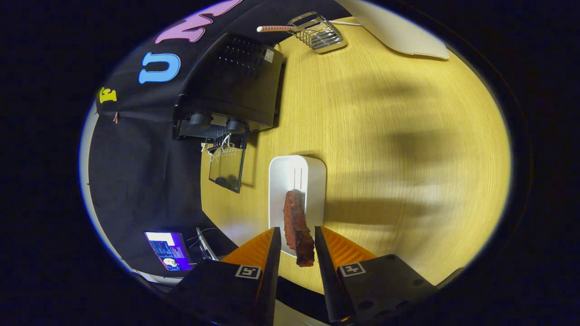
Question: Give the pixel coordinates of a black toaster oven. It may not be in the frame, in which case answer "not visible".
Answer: (x=233, y=84)

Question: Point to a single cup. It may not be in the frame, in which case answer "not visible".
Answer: not visible

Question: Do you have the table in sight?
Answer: yes

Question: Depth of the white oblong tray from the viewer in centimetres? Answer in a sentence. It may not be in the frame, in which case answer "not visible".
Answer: The distance from the camera to the white oblong tray is 24.0 cm.

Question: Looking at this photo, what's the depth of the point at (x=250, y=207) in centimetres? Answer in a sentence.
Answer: From the viewpoint of this photo, the point at (x=250, y=207) is 36.0 cm away.

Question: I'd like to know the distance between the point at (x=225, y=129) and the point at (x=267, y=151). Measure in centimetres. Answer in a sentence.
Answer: The segment joining the point at (x=225, y=129) and the point at (x=267, y=151) has a length of 10.6 cm.

